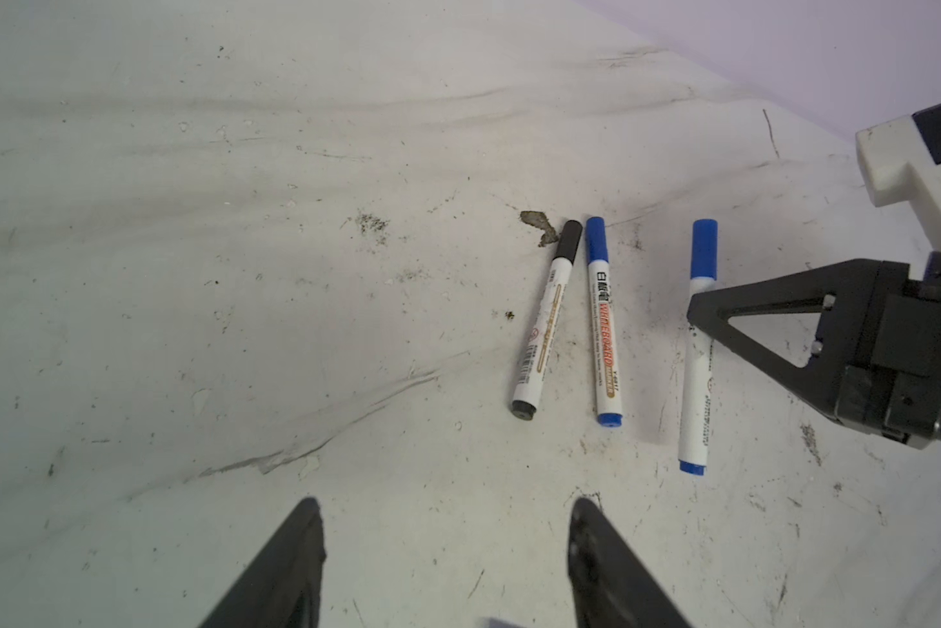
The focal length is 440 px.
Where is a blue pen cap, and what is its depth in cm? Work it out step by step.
Pixel: (705, 227)
Endpoints: (703, 277), (704, 219)
Apparent span = √((704 - 703)² + (277 - 219)²) = 58 px
Actual span ≈ 3.5 cm
Distance = focal length · actual span / apparent span = 440 · 3.5 / 58 = 26.6 cm
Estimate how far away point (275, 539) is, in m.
0.08
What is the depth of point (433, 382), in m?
0.24
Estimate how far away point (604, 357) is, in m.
0.27
